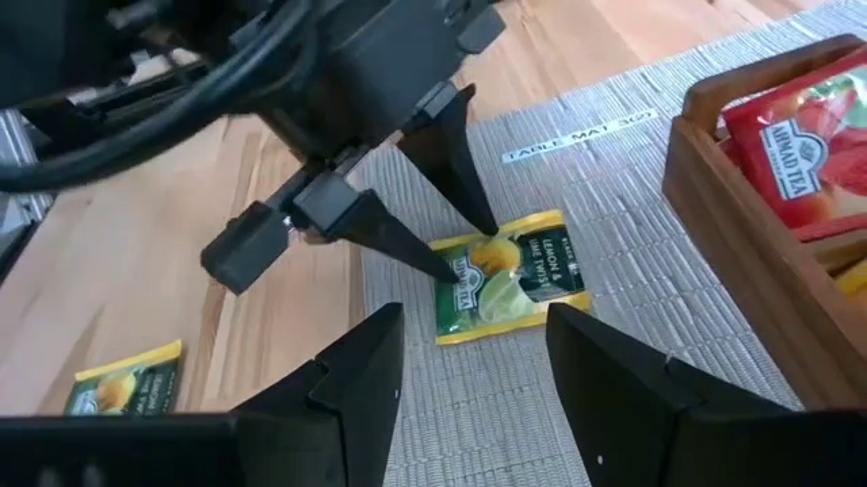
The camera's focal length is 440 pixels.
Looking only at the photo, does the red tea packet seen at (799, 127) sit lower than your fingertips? No.
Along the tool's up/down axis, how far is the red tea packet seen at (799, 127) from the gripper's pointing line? Up by 3.8 cm.
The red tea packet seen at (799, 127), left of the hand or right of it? Right.
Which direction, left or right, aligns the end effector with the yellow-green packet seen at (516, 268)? Right.
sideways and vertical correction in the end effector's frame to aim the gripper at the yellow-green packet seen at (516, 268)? Right by 2.8 cm, then down by 3.7 cm.
